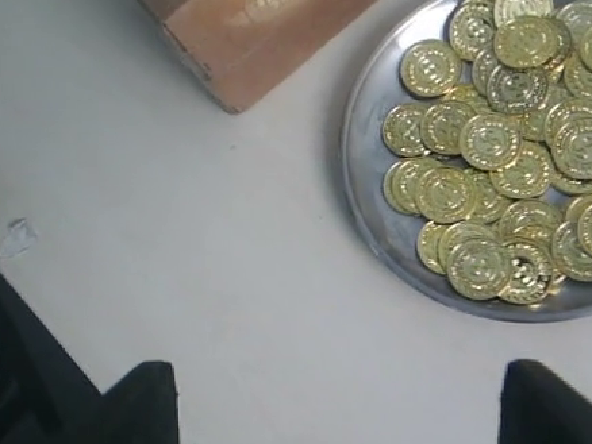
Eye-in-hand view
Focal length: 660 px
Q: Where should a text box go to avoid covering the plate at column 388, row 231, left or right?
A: left
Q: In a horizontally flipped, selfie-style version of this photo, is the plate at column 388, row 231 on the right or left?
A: left
